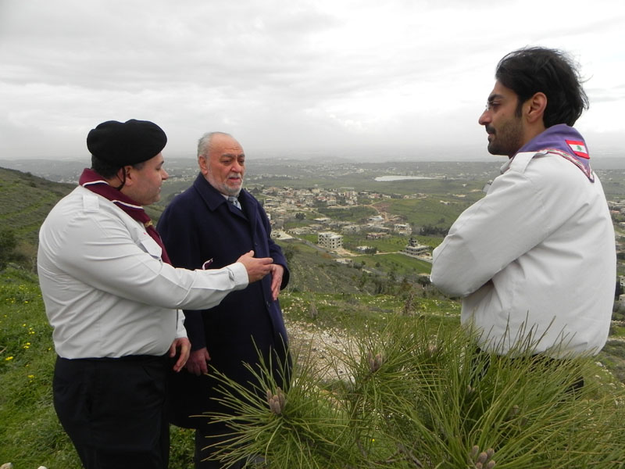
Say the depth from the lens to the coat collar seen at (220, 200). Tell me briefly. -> 6.2 feet or so.
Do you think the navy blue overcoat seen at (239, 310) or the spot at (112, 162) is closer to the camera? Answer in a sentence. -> It looks like the spot at (112, 162) is nearer.
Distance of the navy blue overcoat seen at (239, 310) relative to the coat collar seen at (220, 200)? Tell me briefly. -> About 1.5 feet, straight-line.
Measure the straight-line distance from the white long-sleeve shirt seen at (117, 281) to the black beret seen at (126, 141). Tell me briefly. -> approx 1.5 feet
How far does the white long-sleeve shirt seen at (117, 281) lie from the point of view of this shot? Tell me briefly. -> About 4.3 feet.
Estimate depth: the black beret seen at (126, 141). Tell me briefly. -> Maybe 4.7 feet.
